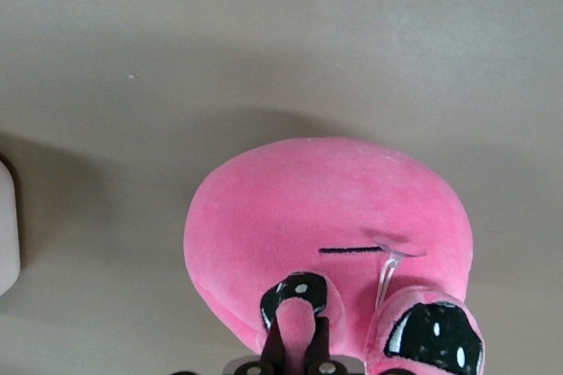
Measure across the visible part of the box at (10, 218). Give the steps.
Real size ≈ 15.4 cm
Edge pixels: (10, 163), (10, 287)
Size in the image = 287 - 163 = 124 px
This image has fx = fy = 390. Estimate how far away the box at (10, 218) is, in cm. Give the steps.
Depth = focal length * real size / size in the image = 390 * 15.4 / 124 = 48.4 cm
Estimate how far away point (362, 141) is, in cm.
41.9
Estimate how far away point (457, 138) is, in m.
0.412
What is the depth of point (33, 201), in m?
0.467
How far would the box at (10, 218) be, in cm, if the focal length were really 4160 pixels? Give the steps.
Depth = focal length * real size / size in the image = 4160 * 15.4 / 124 = 516.6 cm
